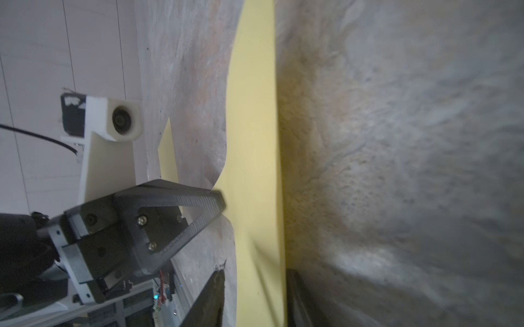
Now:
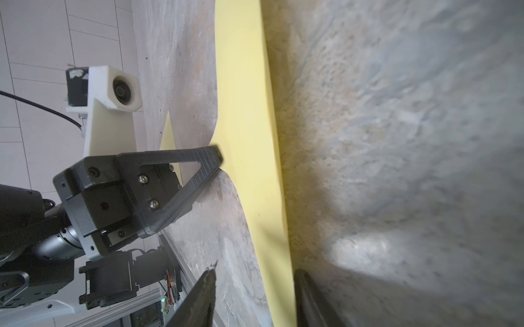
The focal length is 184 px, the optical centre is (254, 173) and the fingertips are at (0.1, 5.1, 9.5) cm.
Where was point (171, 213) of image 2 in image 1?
[169, 255]
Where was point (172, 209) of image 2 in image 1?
[170, 252]
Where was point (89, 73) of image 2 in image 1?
[86, 103]
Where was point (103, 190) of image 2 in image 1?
[100, 234]
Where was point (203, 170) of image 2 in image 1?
[204, 216]
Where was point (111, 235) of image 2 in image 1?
[107, 278]
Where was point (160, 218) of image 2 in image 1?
[157, 261]
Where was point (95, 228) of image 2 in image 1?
[91, 278]
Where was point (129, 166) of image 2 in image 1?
[128, 208]
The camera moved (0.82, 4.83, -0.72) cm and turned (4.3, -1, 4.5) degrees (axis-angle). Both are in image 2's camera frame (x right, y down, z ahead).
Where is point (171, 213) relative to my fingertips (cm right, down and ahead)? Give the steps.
Match in image 1: (169, 255)
Lens distortion: small
Without the rotation = (169, 255) rotated by (-4.3, 1, -4.5) degrees = (177, 278)
Disparity in y = 278 - 213 = 65 px
Pixels from centre = 278 - 173 = 105 px
Depth = (focal length · move down - pixels from centre · move ahead) / disparity = (184 · 4.83 - 105 · (-0.72)) / 65 = (888.72 - (-75.6)) / 65 = 964.32 / 65 = 14.8 cm
Right of the camera ≈ -6.6 cm
Down from the camera ≈ 3.0 cm
From the fingertips = (right, down, depth) - fingertips = (-6.6, 3.0, 14.8) - (0.1, 5.1, 9.5) = (-6.7, -2.1, 5.3) cm
Would the fingertips close on that exact spot? no
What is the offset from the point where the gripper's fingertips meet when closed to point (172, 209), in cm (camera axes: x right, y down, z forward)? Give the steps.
Match in image 1: (170, 252)
Lens distortion: small
Without the rotation = (170, 252) rotated by (-4.3, 1, -4.5) degrees = (178, 275)
Disparity in y = 275 - 209 = 66 px
Pixels from centre = 275 - 173 = 102 px
Depth = (focal length · move down - pixels from centre · move ahead) / disparity = (184 · 4.83 - 102 · (-0.72)) / 66 = (888.72 - (-73.44)) / 66 = 962.16 / 66 = 14.6 cm
Right of the camera ≈ -6.5 cm
Down from the camera ≈ 2.7 cm
From the fingertips = (right, down, depth) - fingertips = (-6.5, 2.7, 14.6) - (0.1, 5.1, 9.5) = (-6.6, -2.4, 5.1) cm
Would the fingertips close on that exact spot? no
